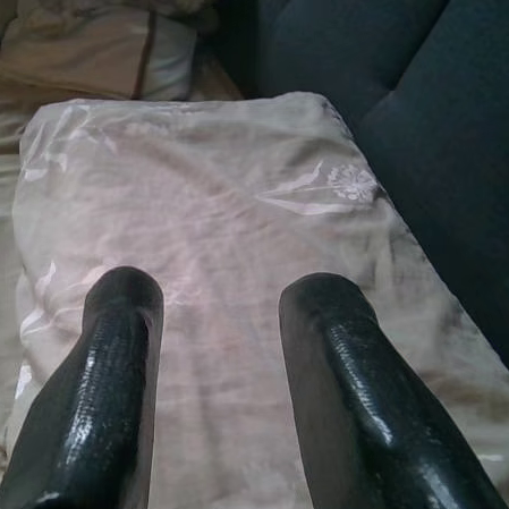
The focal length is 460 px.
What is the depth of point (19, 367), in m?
0.395
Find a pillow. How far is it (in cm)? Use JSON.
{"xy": [119, 51], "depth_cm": 68.9}
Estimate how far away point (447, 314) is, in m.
0.387
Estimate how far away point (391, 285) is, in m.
0.395
